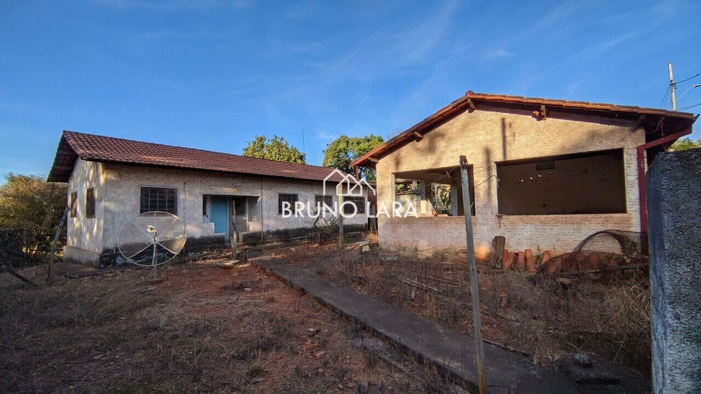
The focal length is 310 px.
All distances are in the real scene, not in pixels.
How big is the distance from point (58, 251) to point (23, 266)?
3351 millimetres

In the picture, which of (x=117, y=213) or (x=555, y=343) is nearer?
(x=555, y=343)

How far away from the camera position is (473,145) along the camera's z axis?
7867 millimetres

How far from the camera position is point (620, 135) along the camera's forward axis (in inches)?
243

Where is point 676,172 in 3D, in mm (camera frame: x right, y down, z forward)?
(1607, -123, 1506)

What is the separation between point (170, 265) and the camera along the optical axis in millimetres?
9359

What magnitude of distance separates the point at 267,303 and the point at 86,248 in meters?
8.32

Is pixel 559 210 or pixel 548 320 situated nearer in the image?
pixel 548 320

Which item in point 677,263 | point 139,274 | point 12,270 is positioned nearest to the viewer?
point 677,263

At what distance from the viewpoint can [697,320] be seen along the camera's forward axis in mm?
1438

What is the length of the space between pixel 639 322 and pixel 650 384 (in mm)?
1132

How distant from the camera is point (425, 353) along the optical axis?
324 centimetres

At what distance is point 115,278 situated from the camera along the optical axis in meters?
7.81

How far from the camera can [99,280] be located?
7.70m

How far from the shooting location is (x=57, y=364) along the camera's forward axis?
333 centimetres

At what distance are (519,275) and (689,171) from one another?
5267 mm

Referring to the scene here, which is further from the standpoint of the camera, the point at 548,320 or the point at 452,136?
the point at 452,136

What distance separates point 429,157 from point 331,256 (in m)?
4.16

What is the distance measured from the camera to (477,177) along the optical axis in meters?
7.75

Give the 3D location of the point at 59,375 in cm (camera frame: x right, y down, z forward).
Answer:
(-297, 183, 312)

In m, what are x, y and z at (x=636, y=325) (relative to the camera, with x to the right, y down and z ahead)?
(3.15, 1.42, 3.38)

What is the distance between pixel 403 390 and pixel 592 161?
34.5 ft

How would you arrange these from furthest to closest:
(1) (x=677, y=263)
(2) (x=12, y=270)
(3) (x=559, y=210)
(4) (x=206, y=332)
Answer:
(3) (x=559, y=210), (2) (x=12, y=270), (4) (x=206, y=332), (1) (x=677, y=263)
